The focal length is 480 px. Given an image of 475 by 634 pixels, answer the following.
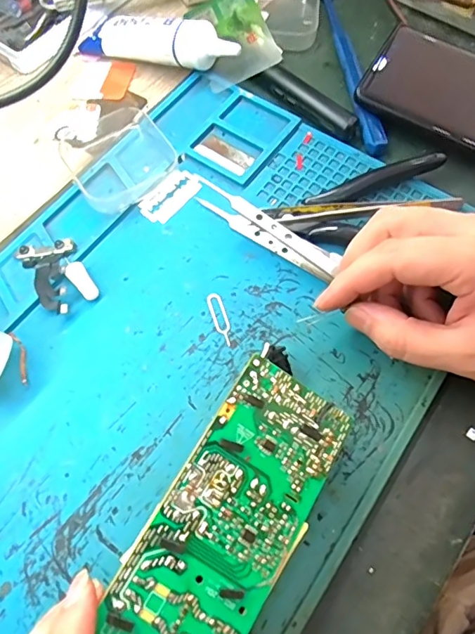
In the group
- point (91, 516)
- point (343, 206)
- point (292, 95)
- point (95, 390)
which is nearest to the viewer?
point (91, 516)

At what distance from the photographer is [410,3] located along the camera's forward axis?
388 millimetres

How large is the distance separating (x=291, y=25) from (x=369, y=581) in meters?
0.405

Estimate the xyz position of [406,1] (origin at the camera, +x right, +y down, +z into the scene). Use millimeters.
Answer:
(136, -254, 389)

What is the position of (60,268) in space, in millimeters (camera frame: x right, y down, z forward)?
(-103, -28, 281)

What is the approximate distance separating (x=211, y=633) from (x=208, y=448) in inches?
2.74

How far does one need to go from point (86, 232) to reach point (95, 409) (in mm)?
109

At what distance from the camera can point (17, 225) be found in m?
0.309

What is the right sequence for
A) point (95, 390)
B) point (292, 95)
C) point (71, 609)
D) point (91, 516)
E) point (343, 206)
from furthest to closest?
point (292, 95) → point (343, 206) → point (95, 390) → point (91, 516) → point (71, 609)

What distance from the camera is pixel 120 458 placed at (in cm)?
24.2

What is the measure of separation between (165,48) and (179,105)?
0.043 meters

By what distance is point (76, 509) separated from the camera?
232mm

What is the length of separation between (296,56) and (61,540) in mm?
358

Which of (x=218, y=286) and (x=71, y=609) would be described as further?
(x=218, y=286)

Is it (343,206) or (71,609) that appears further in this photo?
(343,206)

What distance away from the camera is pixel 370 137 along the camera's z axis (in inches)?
12.62

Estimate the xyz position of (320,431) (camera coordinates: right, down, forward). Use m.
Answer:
(0.038, 0.052, 0.219)

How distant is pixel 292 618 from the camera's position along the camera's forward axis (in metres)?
0.212

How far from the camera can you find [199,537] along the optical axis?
0.645ft

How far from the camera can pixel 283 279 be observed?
283mm

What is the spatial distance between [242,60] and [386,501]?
30.2 centimetres

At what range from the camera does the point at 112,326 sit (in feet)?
0.892

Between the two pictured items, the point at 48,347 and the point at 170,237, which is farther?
the point at 170,237
